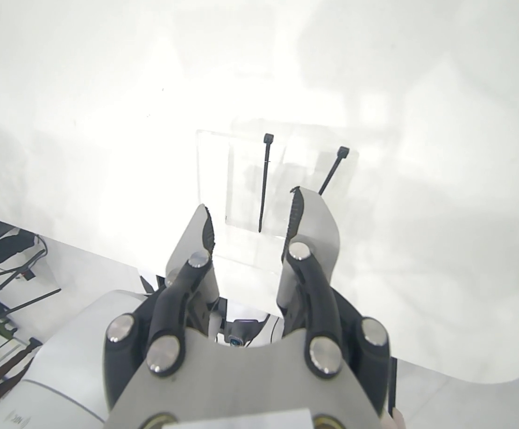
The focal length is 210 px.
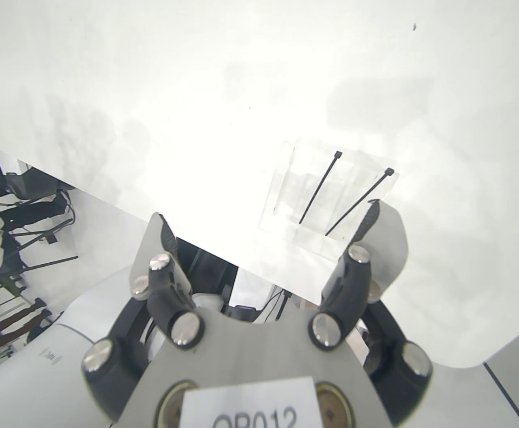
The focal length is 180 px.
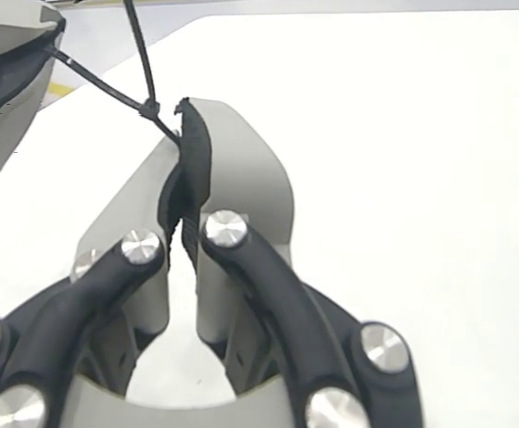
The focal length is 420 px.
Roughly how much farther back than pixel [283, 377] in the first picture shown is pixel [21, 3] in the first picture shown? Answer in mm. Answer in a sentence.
Pixel [21, 3] in the first picture shown is farther by 112 mm.

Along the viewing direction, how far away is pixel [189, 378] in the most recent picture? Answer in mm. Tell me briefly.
Close to 234 mm.

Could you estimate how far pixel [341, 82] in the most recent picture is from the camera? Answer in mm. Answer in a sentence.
It's about 376 mm away.

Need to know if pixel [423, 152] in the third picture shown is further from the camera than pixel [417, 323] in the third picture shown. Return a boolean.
true

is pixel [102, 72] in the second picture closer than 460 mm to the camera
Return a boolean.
true

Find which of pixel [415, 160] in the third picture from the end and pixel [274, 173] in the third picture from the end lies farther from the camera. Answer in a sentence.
Pixel [274, 173] in the third picture from the end sits farther back.

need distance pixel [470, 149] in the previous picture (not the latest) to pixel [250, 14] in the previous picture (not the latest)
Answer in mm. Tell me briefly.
229 mm

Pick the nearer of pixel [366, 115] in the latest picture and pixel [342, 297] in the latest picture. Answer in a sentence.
It looks like pixel [342, 297] in the latest picture is nearer.

